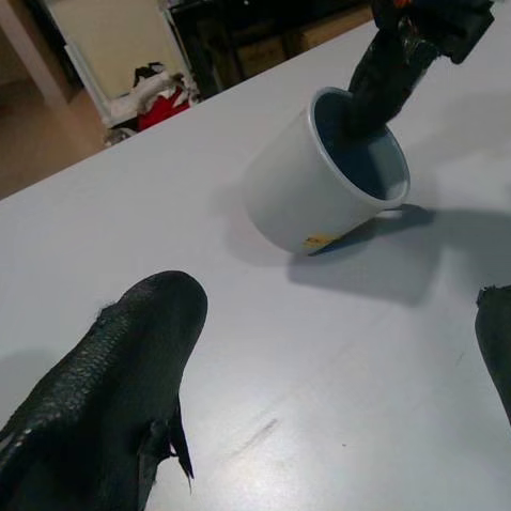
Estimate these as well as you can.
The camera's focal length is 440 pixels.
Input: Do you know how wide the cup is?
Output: From the image, the width of the cup is estimated at 9.6 centimetres.
